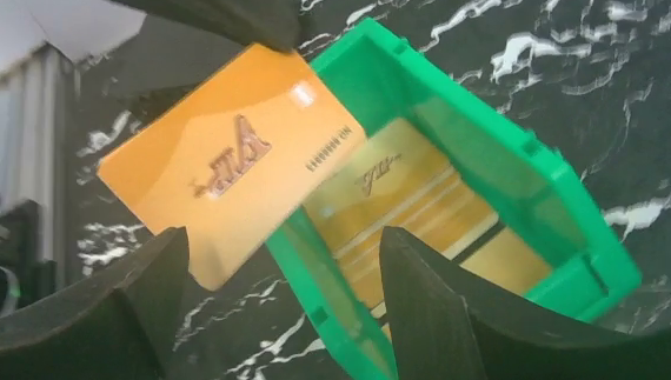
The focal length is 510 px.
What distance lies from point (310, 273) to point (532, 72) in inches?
7.86

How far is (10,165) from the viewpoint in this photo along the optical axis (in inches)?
19.22

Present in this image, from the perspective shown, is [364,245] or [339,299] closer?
[339,299]

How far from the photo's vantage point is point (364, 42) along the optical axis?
284 mm

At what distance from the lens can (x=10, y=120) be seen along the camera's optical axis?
52.6 cm

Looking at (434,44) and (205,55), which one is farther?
(205,55)

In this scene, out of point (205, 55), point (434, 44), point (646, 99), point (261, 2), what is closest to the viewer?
point (261, 2)

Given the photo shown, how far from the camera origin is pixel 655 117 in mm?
288

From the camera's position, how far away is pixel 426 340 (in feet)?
0.344

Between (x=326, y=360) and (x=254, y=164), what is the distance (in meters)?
0.156

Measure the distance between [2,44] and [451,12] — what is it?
492 mm

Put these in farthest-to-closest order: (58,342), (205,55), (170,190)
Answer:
(205,55) → (170,190) → (58,342)

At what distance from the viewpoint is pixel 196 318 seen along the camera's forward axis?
33.0 centimetres

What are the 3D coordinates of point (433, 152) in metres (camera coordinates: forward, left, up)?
(0.306, -0.057, 0.022)

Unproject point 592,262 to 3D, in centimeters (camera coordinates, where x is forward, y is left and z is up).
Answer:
(22.0, -10.5, -3.0)

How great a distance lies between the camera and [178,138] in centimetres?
16.5

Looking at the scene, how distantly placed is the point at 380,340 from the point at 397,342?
5.32 inches

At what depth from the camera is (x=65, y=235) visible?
0.413m

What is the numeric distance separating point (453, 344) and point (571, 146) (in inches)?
9.47

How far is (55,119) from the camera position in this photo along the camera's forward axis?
502mm

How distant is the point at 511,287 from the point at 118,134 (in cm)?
35.2

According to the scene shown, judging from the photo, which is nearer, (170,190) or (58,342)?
(58,342)

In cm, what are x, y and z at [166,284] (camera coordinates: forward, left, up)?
(12.4, 4.2, -2.3)
